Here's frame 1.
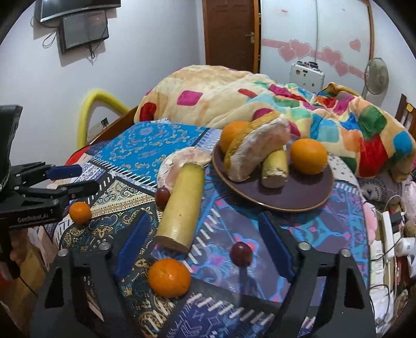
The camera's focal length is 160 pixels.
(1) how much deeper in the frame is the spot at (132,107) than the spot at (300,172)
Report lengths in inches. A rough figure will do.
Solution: 46 inches
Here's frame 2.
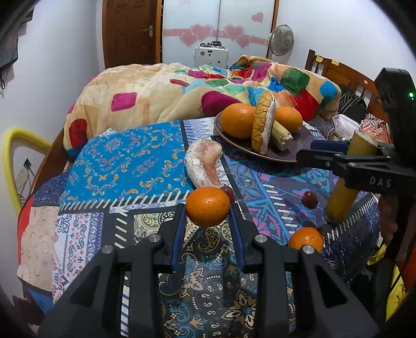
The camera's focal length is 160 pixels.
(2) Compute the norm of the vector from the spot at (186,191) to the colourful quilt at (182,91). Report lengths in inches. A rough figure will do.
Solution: 18 inches
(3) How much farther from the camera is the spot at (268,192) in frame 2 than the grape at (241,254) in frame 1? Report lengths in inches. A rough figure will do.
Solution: 2 inches
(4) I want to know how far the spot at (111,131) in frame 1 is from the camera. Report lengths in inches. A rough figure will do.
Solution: 23 inches
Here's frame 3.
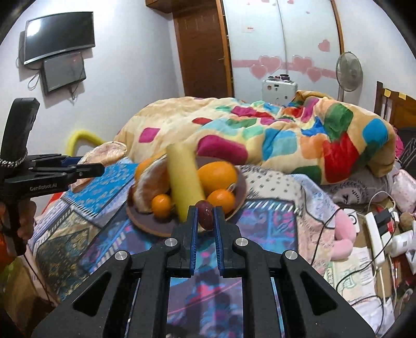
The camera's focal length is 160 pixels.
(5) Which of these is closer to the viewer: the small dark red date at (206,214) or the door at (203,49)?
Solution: the small dark red date
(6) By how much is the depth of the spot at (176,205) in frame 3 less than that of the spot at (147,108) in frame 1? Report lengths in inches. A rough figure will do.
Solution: 18 inches
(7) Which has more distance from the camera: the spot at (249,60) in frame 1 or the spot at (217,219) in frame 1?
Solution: the spot at (249,60) in frame 1
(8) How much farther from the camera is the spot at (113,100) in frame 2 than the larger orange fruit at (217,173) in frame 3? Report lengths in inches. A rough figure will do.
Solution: 9 inches
